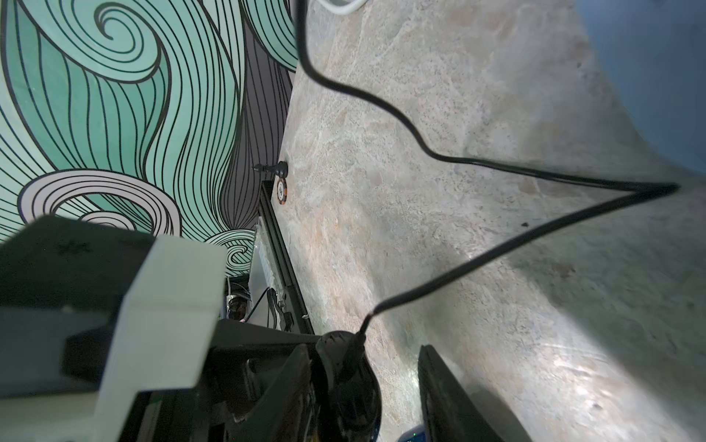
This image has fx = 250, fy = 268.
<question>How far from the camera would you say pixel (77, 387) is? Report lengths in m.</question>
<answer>0.060m</answer>
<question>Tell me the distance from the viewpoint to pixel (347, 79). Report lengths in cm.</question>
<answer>22.3cm</answer>
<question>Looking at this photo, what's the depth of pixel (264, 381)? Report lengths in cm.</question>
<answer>15.0cm</answer>
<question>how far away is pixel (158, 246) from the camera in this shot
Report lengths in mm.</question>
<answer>72mm</answer>
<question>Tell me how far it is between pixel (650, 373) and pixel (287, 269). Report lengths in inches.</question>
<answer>14.7in</answer>
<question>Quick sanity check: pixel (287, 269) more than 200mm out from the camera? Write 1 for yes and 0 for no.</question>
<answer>1</answer>
